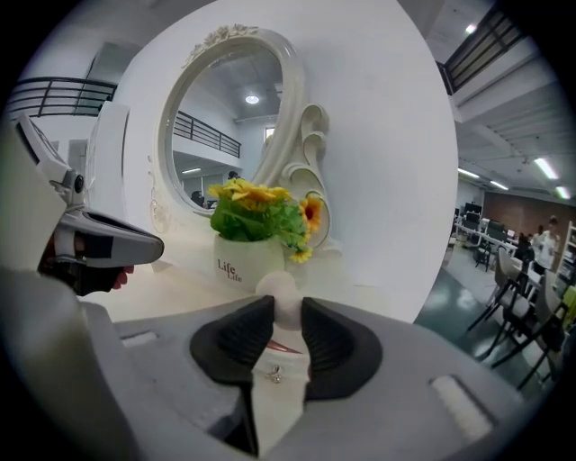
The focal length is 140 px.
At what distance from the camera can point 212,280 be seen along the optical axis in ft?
0.71

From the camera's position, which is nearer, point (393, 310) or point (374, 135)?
point (374, 135)

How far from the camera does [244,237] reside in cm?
18.9

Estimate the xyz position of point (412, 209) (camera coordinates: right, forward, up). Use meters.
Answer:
(0.273, 0.236, 0.048)

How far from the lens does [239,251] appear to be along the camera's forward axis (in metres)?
0.18

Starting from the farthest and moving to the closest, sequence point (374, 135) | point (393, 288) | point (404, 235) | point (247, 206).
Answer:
point (393, 288), point (404, 235), point (374, 135), point (247, 206)

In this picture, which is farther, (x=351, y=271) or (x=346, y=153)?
(x=351, y=271)

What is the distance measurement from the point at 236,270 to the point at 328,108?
1.116 feet

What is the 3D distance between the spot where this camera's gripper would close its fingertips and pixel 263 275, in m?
0.09

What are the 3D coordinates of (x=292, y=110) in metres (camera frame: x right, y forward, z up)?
(0.008, 0.216, 0.240)

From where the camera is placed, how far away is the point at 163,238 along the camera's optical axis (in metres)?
0.42

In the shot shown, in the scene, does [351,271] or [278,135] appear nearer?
[278,135]

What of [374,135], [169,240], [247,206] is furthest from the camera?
[169,240]

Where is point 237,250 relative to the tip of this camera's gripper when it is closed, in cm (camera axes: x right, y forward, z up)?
(-6.4, 7.3, 2.6)

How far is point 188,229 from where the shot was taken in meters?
0.38

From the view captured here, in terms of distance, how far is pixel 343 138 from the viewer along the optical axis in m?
0.22

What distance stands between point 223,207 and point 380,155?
30.0 cm

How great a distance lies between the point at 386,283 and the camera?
291mm

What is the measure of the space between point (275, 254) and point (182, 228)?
0.39m

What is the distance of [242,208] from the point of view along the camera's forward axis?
17.5 centimetres

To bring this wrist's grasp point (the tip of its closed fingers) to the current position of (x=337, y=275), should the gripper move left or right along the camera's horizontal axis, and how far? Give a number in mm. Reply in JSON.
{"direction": "right", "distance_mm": 95}

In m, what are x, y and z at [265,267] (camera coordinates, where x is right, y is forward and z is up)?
(-0.034, 0.188, -0.052)

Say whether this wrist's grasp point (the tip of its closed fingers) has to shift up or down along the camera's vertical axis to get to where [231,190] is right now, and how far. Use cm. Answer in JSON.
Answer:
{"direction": "up", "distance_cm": 11.1}

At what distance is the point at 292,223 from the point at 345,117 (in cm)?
24.1

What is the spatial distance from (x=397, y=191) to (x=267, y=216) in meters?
0.27

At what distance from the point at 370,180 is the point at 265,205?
0.21 m

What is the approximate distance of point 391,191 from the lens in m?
0.23
